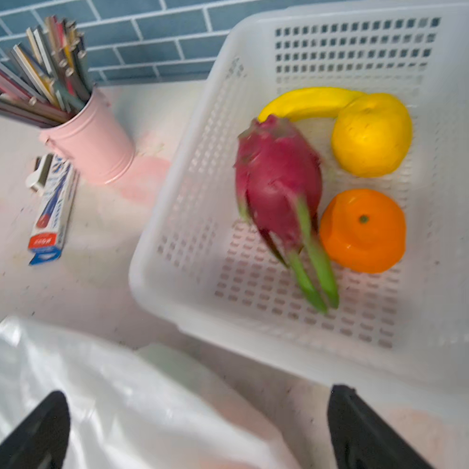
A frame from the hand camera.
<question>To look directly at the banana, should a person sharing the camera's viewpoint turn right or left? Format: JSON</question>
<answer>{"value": "right"}</answer>
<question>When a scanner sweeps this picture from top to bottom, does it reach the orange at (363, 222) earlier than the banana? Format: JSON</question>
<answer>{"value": "no"}</answer>
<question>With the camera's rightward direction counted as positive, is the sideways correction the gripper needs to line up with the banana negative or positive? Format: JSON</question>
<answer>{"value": "positive"}</answer>
